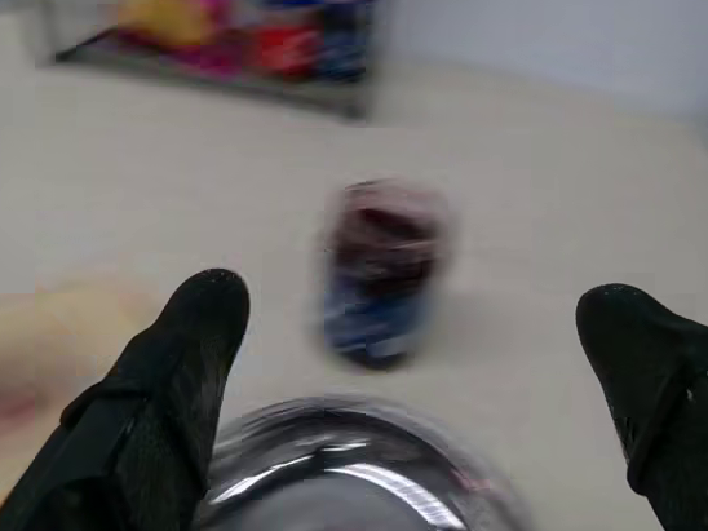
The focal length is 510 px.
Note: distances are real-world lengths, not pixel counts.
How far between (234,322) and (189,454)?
0.028 meters

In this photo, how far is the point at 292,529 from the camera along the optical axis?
0.200 m

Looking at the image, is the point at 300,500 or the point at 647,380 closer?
the point at 647,380

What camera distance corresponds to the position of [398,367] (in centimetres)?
27.1

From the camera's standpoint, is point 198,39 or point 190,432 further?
point 198,39

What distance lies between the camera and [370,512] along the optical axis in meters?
0.207

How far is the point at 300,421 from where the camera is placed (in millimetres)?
223

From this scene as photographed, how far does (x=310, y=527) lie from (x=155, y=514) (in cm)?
15.6

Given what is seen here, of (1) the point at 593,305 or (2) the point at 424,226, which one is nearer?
(1) the point at 593,305

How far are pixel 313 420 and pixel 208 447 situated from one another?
149 mm

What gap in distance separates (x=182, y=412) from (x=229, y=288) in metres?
0.030

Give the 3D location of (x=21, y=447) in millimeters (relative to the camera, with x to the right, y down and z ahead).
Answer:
(-130, 71, 198)

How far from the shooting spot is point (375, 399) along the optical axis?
0.229 metres

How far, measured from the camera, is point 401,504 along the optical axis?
0.683ft

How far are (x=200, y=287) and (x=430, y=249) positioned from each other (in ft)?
0.510

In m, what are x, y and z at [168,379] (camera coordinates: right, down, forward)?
(-0.025, 0.015, 0.067)

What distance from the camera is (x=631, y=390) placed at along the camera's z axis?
8.3cm

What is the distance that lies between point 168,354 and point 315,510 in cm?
16.2

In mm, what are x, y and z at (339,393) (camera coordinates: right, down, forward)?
(-7, 64, 253)

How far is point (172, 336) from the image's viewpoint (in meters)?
0.077

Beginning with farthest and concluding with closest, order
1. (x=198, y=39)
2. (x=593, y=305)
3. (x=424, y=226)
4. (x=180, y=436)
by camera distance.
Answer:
(x=198, y=39)
(x=424, y=226)
(x=593, y=305)
(x=180, y=436)

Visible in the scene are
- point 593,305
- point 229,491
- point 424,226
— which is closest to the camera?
point 593,305

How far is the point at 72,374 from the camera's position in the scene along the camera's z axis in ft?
0.730
